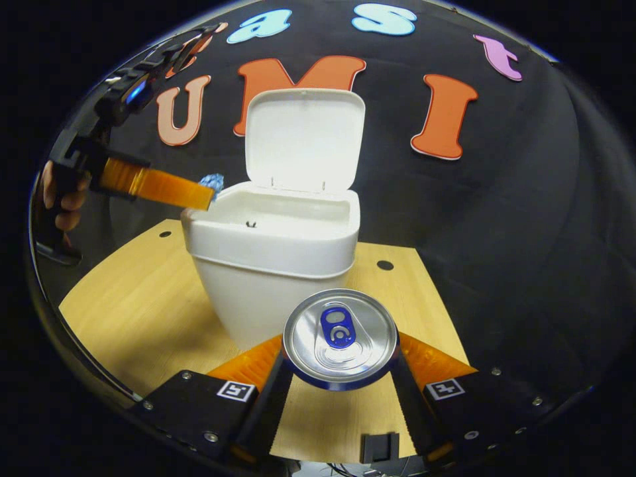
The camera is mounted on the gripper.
**In this picture, how far from the camera is the can at (340, 336)? Use a full sentence.**
From where the picture was taken, the can at (340, 336) is about 11.0 cm away.

**Given the spot at pixel (346, 178) and the spot at pixel (285, 345), return the one closer to the camera. Use a full sentence.**
Looking at the spot at pixel (346, 178) and the spot at pixel (285, 345), what sits nearer the lens is the spot at pixel (285, 345).

**Camera-wise, the spot at pixel (291, 405) or the spot at pixel (362, 358), which is closer? Use a full sentence.**
For the spot at pixel (291, 405) versus the spot at pixel (362, 358), closer to the camera is the spot at pixel (362, 358).

**What's the range from the camera to the spot at pixel (409, 273)? Use a full sentence.**
The depth of the spot at pixel (409, 273) is 54.7 cm.

**Which object lies further away from the lens, the spot at pixel (235, 352) or the spot at pixel (199, 362)? Use a full sentence.**
Of the spot at pixel (235, 352) and the spot at pixel (199, 362), the more remote from the camera is the spot at pixel (235, 352).

**How far are the can at (340, 336) and the spot at pixel (409, 273) from each other? Use a full sentence.**
In the real scene, the can at (340, 336) and the spot at pixel (409, 273) are separated by 49.7 cm, point to point.

